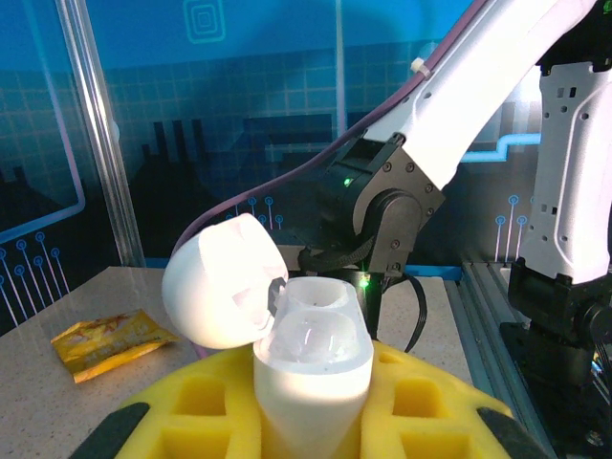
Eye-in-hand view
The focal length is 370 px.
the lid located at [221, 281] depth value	68mm
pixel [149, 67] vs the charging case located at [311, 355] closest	the charging case located at [311, 355]
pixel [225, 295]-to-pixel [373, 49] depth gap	566mm
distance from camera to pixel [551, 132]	334mm
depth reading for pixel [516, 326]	508mm
